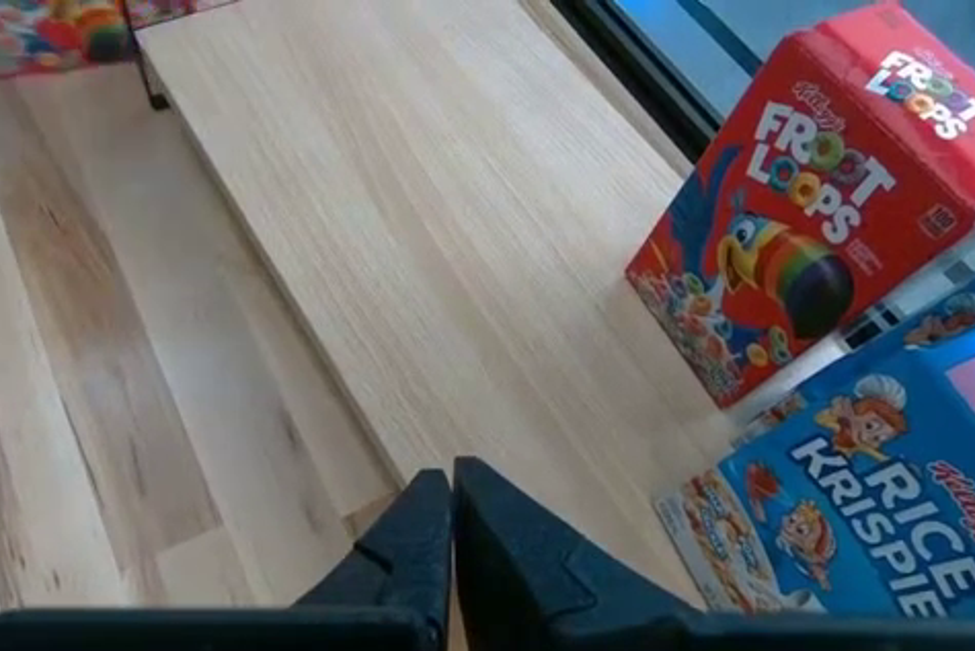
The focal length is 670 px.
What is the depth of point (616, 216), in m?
0.309
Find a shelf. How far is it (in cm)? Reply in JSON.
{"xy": [399, 185], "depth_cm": 30.6}
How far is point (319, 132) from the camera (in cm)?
31.6
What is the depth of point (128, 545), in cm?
26.8
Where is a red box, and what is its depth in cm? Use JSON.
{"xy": [809, 196], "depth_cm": 19.7}
